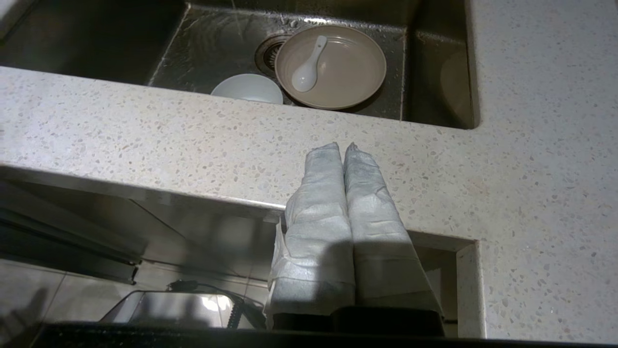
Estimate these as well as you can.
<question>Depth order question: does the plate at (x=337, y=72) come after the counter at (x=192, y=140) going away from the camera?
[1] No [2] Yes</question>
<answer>2</answer>
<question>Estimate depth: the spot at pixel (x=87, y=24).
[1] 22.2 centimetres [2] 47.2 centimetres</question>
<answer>2</answer>
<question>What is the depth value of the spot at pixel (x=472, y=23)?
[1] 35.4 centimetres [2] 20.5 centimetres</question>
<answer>1</answer>
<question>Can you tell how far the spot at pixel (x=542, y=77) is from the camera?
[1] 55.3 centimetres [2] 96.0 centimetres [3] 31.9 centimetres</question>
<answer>3</answer>
